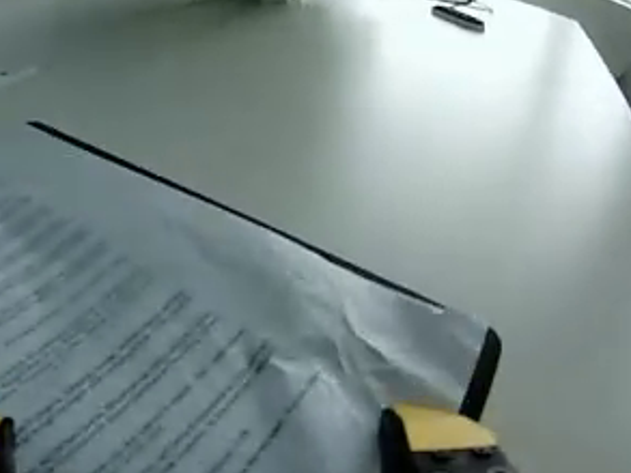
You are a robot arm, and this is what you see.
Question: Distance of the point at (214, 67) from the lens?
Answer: 37.7cm

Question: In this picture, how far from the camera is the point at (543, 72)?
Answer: 53.9cm

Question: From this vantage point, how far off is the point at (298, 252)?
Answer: 18.2cm

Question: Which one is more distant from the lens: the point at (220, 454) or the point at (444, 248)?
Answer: The point at (444, 248)

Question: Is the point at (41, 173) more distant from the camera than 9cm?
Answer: Yes

